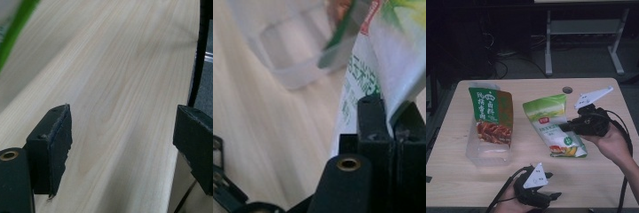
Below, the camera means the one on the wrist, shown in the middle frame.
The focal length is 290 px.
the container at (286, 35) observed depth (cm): 41
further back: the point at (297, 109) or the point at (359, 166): point at (297, 109)
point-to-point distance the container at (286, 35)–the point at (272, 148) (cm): 16
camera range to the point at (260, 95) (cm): 37
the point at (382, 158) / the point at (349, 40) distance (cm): 25
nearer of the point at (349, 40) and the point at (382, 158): point at (382, 158)
